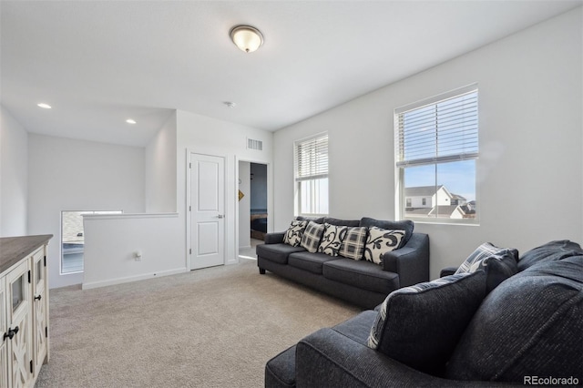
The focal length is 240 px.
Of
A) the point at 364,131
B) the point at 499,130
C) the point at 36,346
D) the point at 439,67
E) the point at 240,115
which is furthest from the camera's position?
the point at 240,115

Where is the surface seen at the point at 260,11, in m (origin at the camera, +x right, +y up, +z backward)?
(-0.26, 1.49, -1.97)

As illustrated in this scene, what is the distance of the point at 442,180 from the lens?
2814 millimetres

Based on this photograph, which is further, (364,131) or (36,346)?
(364,131)

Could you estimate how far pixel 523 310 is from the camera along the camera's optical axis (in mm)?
607

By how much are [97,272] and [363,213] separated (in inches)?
153

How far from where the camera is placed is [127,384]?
5.01 feet

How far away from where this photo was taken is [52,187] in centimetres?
543

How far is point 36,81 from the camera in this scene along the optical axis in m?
3.04

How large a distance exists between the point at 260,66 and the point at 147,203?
5.17 m

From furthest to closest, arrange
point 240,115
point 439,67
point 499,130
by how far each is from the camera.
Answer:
1. point 240,115
2. point 439,67
3. point 499,130

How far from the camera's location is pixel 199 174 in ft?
14.0

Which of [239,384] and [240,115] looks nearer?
[239,384]

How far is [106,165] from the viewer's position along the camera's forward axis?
6.13 meters

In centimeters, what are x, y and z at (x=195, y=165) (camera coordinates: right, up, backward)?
(-169, 50, -424)

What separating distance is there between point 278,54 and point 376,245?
2.33m

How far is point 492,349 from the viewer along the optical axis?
629 mm

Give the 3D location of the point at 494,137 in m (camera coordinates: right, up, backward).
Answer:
(2.00, 0.55, -2.38)

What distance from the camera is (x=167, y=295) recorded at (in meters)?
3.01

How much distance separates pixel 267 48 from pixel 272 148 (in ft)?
9.84

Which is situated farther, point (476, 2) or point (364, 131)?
point (364, 131)

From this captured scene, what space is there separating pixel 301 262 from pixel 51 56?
140 inches

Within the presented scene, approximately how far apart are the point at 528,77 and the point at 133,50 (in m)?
3.79
